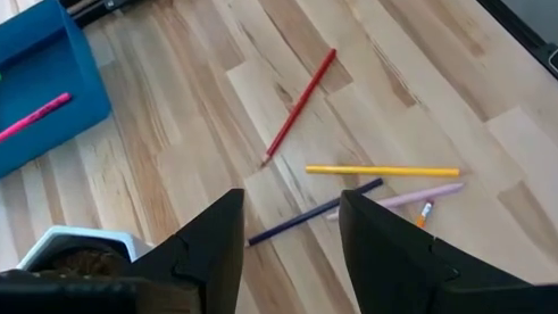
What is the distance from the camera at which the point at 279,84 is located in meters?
0.469

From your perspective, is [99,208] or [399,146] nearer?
[399,146]

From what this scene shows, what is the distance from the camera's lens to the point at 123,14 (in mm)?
551

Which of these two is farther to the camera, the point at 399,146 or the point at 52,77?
the point at 52,77

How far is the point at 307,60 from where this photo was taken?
18.62 inches

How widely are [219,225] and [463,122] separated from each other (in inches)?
15.98

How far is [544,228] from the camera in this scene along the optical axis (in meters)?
0.373

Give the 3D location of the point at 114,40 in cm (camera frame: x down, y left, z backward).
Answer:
(-17.6, 24.9, -53.8)

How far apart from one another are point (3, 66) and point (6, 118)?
92 millimetres

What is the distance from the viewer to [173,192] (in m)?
0.446

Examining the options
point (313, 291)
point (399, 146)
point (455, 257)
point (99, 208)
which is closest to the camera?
point (455, 257)

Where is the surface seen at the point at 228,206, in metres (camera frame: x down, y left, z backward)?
(0.012, 0.013, -0.092)

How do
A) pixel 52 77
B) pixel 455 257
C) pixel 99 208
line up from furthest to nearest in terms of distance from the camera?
pixel 52 77
pixel 99 208
pixel 455 257

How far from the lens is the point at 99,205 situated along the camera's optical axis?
1.496ft

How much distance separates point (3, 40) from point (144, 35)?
0.671 ft

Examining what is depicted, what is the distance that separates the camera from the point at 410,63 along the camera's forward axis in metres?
0.449

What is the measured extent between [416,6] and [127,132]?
0.412 metres

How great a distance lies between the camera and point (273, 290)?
39.4cm

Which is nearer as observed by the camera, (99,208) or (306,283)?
(306,283)

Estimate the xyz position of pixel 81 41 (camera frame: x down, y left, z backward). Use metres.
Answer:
(-0.168, 0.288, -0.515)

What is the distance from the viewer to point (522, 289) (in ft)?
0.148

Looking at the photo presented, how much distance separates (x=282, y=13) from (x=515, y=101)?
1.003ft

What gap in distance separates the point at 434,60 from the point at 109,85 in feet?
1.428
